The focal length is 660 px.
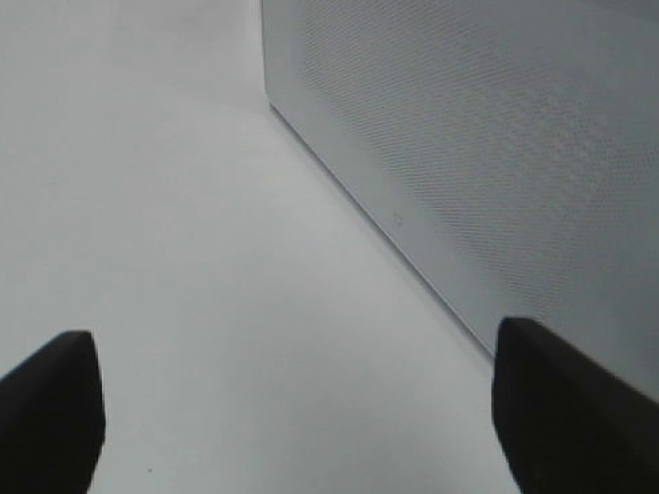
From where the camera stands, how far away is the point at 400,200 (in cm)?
40.5

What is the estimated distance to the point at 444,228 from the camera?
372 millimetres

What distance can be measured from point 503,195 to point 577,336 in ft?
0.233

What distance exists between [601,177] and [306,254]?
9.06 inches

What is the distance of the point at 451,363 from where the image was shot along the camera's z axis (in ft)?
1.315

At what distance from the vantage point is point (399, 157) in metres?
0.381

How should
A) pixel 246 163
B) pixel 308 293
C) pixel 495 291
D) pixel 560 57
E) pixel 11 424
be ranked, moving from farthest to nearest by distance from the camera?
pixel 246 163
pixel 308 293
pixel 495 291
pixel 560 57
pixel 11 424

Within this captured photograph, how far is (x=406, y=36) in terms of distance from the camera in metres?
0.321

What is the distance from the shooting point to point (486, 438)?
0.373m

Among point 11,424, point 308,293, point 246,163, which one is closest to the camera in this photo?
point 11,424

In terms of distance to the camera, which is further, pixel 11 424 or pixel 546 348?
pixel 546 348

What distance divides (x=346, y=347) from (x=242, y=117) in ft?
0.735

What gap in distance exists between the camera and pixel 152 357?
0.399 meters

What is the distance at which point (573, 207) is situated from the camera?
27.3cm

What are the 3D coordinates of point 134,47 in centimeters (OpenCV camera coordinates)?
(-17.6, -18.1, 58.8)

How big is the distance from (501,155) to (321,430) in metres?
0.181

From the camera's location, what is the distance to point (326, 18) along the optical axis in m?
0.382

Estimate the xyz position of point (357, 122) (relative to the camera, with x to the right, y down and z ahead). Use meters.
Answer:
(0.017, -0.077, 0.406)

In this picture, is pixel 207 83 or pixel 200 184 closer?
pixel 200 184

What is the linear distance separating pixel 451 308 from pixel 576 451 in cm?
31.9

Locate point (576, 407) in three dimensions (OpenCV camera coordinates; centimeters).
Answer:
(3.4, 2.2, 9.4)

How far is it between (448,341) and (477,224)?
9.7 cm

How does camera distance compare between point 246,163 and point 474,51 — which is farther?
point 246,163
